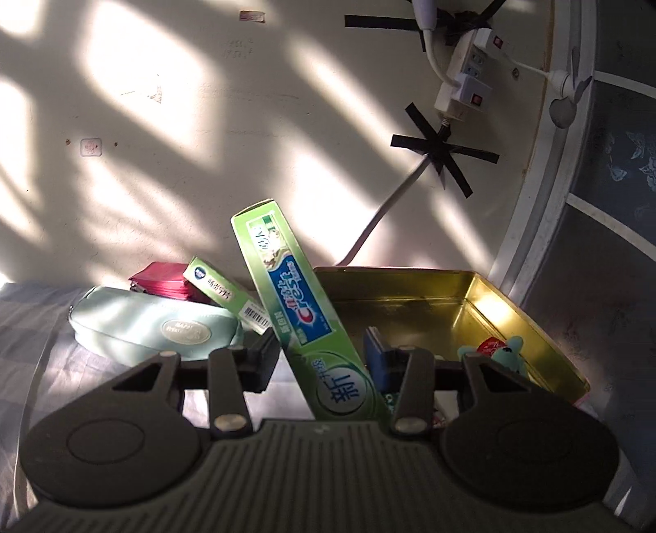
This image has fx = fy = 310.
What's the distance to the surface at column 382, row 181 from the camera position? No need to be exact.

around 0.43 m

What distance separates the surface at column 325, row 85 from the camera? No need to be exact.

around 0.34 m

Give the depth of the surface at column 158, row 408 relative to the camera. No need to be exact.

around 0.06 m

